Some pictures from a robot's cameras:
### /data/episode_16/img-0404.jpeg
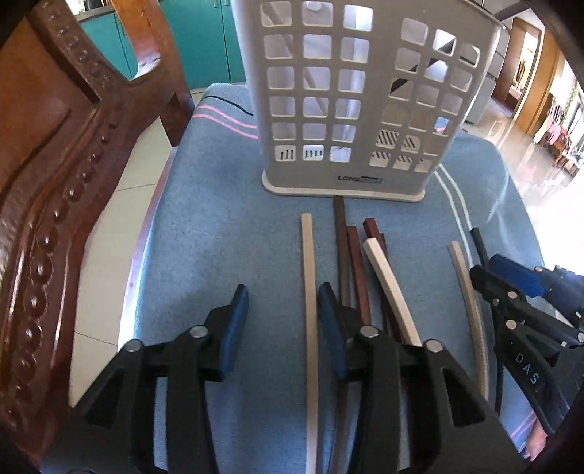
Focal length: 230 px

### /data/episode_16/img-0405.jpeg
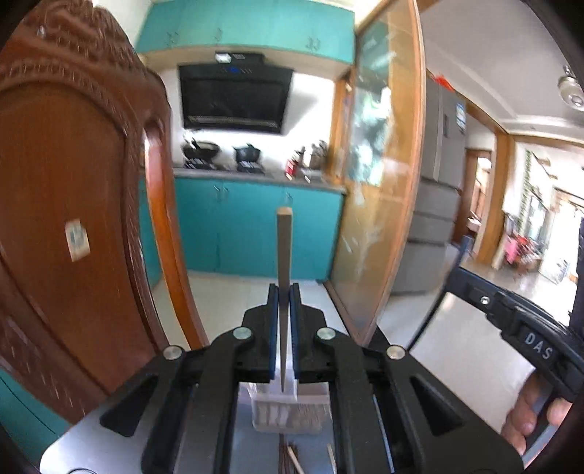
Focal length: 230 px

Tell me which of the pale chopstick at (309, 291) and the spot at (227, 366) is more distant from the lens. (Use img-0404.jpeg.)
My answer is the pale chopstick at (309, 291).

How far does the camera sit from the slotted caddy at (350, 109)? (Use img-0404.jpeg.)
10.3 cm, roughly.

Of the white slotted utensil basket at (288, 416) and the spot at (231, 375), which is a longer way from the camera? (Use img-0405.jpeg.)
The white slotted utensil basket at (288, 416) lies farther out.

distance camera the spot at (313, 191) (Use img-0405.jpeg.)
Depth: 152.8 cm.

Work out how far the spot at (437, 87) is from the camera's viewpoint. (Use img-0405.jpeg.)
118.5 cm from the camera.

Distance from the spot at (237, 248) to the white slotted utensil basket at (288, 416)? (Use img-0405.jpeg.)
I get 137.1 cm.

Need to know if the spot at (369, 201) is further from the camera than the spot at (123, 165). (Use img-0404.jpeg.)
Yes.

